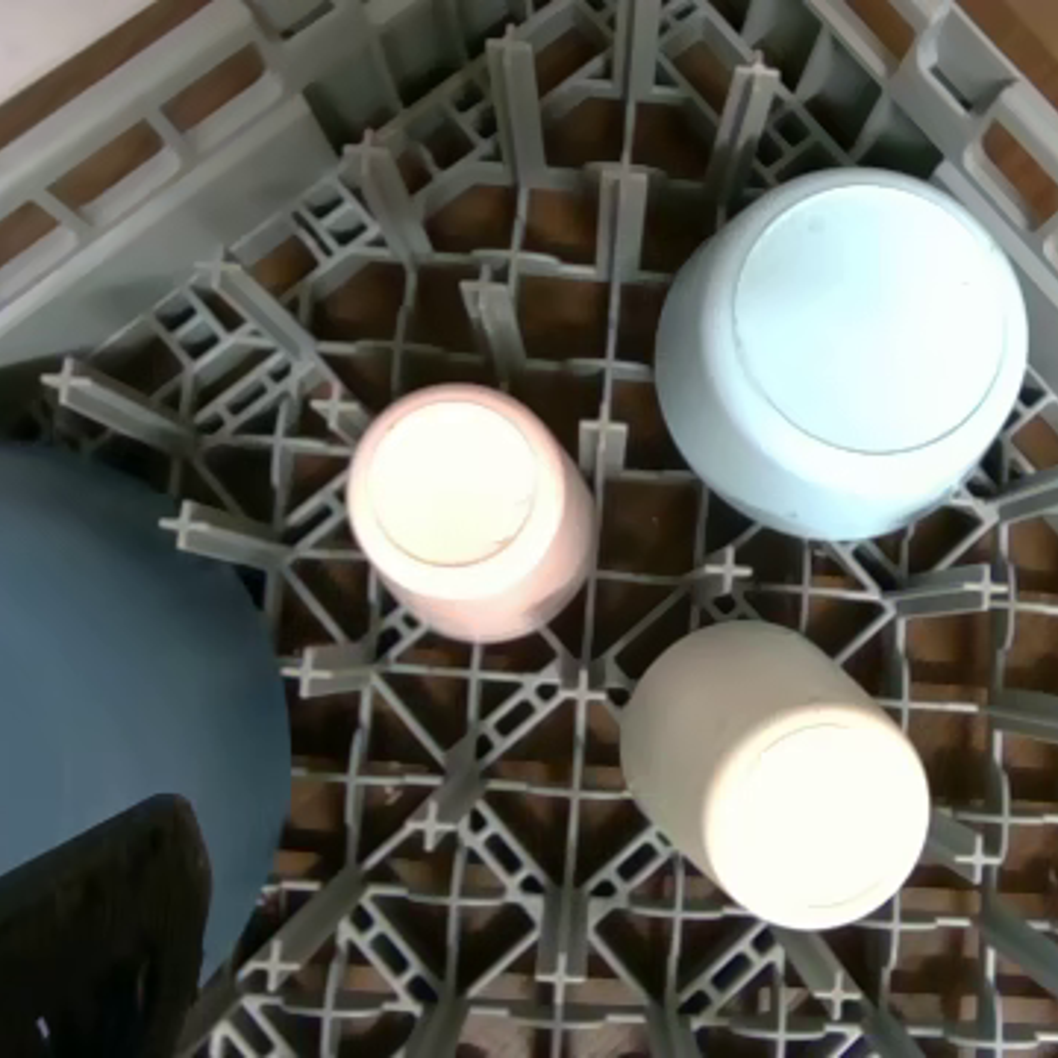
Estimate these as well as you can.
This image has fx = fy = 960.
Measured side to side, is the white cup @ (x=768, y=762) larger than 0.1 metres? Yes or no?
No

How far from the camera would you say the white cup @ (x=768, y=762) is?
~226 millimetres

